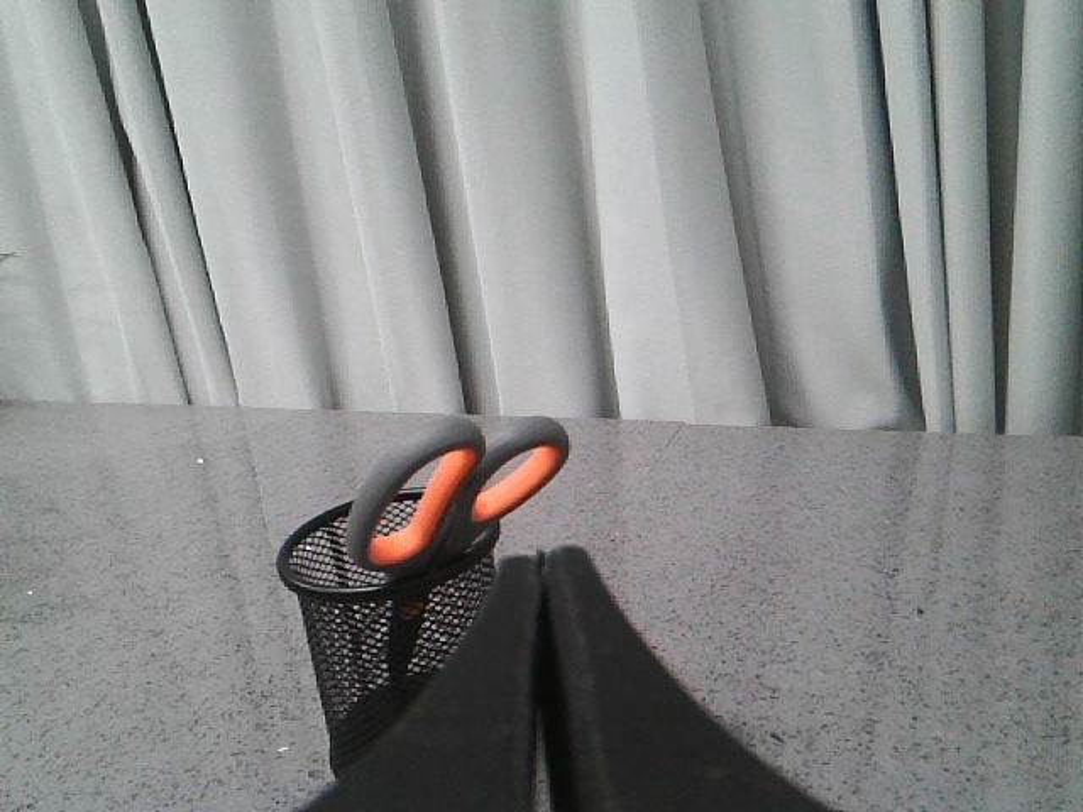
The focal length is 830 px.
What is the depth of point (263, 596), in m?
0.497
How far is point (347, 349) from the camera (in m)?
0.850
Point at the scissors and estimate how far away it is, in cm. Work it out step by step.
Position in the image: (461, 506)
Edges: (350, 556), (543, 418)
Size in pixels = sqrt((543 - 350)**2 + (556 - 418)**2) = 237 px
Actual size ~ 7.8 cm
Depth = focal length * actual size / size in pixels = 830 * 7.8 / 237 = 27.3 cm
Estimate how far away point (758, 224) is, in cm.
66.7
